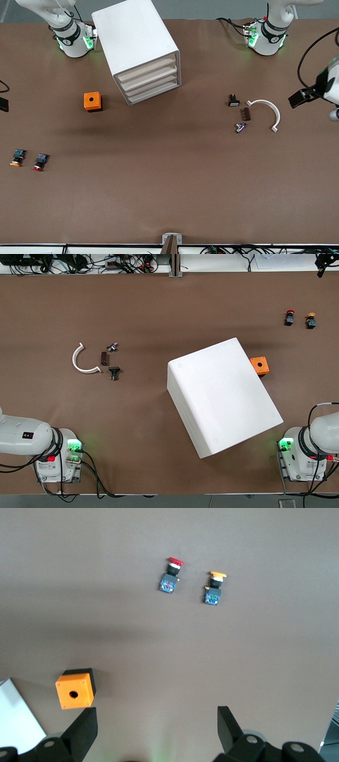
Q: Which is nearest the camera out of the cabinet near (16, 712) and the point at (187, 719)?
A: the cabinet near (16, 712)
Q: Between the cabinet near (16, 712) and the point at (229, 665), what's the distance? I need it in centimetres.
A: 57.2 cm
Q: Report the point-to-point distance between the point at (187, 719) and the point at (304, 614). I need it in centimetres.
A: 45.7 cm
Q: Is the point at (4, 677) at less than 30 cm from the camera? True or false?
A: false
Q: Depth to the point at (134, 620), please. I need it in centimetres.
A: 52.1 cm
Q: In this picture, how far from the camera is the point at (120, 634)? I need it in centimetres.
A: 52.9 cm
